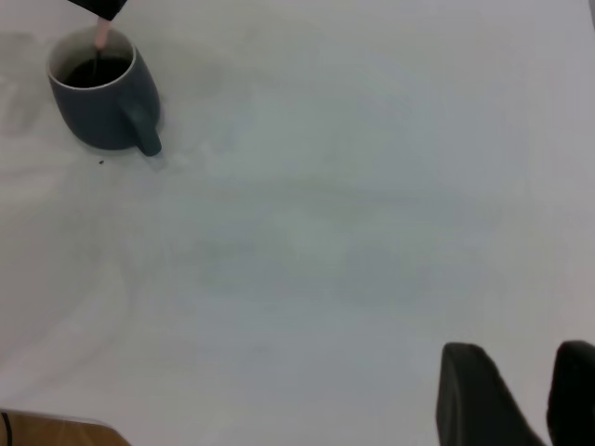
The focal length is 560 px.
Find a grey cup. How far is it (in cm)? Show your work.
Location: (114, 115)
Edges: (60, 111), (153, 80)
Size in the image = √((153 − 60)² + (111 − 80)²) = 98 px
Real size ≈ 9.2 cm
Distance from the camera = focal length × real size ÷ size in the image = 560 × 9.2 ÷ 98 = 52.6 cm
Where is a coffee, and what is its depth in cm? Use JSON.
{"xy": [98, 72], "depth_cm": 56.8}
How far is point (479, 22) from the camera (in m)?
0.682
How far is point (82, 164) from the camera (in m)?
0.572
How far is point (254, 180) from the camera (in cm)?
56.6
